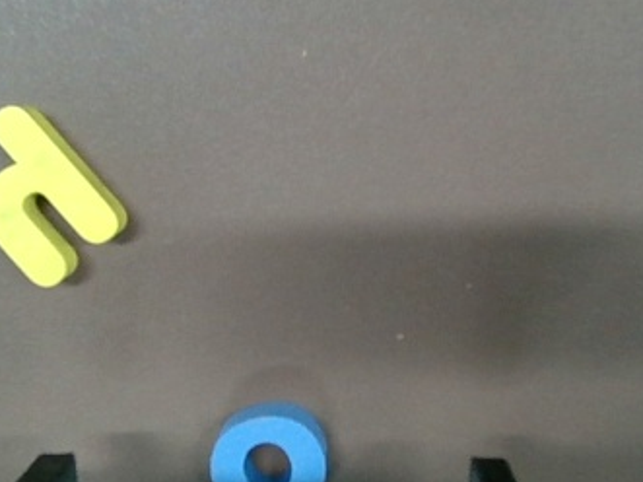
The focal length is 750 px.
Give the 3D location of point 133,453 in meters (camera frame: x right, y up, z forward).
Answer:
(-0.043, -0.048, 0.173)

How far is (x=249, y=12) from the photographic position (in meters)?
0.154

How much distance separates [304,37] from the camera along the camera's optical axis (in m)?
0.155

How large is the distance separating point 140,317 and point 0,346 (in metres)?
0.033

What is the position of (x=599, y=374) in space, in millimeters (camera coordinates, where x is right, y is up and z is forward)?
(61, -29, 166)

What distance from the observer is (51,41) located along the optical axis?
0.513ft

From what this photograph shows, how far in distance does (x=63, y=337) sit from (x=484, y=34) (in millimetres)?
112

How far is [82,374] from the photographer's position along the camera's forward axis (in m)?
0.170

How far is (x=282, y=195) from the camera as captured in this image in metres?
0.161

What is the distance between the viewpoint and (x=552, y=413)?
16.8 cm

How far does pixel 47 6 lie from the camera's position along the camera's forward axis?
0.155 meters

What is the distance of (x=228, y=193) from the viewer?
16.1cm

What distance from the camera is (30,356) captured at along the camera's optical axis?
16.9cm

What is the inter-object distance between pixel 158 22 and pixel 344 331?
0.077 meters

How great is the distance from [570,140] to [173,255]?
8.8 centimetres

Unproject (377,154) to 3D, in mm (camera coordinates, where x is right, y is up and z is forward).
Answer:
(12, 18, 159)

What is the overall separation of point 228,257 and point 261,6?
0.175 feet
